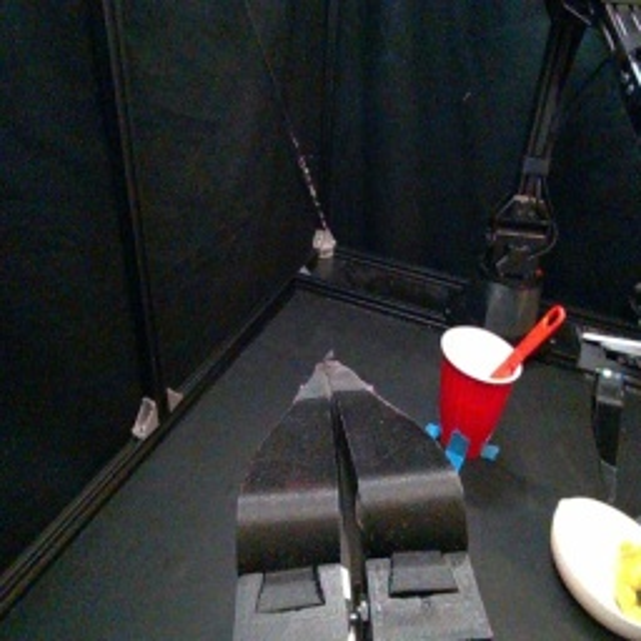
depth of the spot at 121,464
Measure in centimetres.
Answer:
About 49.8 centimetres
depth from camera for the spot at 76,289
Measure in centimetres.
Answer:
About 45.6 centimetres
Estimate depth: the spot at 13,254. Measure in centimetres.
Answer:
About 38.9 centimetres
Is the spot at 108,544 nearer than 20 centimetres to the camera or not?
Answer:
Nope
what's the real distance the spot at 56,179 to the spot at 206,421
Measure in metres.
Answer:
About 0.300 metres
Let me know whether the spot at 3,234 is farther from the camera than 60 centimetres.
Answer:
Nope
